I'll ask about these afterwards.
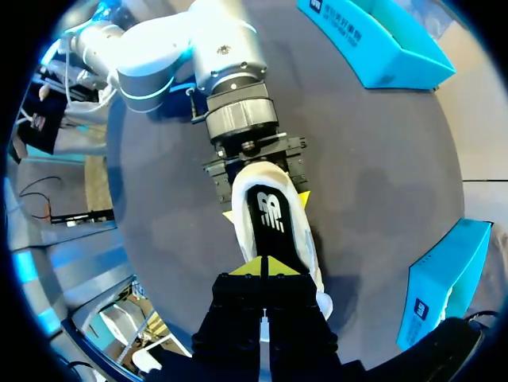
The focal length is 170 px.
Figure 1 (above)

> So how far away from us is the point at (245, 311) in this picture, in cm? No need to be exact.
6 cm.
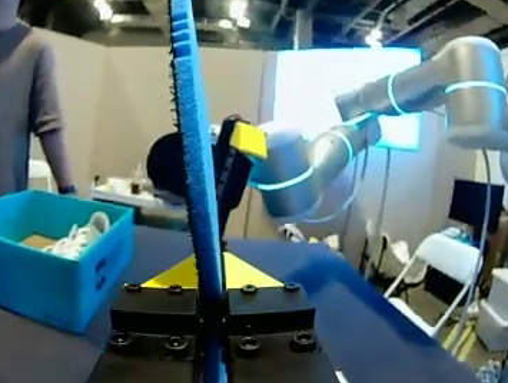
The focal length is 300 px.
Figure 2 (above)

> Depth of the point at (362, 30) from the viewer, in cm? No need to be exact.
535 cm.
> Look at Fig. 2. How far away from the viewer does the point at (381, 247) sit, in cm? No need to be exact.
190 cm.
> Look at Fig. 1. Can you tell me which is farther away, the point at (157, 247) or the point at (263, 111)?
The point at (157, 247).
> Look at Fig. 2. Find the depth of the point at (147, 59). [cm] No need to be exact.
231 cm.
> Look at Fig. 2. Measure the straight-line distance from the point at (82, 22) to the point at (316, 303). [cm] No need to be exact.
694 cm.
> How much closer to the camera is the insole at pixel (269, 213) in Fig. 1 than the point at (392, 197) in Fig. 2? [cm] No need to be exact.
212 cm.
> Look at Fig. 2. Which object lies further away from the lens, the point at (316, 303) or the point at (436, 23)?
The point at (436, 23).
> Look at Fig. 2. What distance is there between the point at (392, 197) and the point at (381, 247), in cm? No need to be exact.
63 cm.
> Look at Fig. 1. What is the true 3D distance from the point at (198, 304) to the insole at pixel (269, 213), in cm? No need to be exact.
27 cm.
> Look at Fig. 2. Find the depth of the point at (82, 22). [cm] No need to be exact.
501 cm.
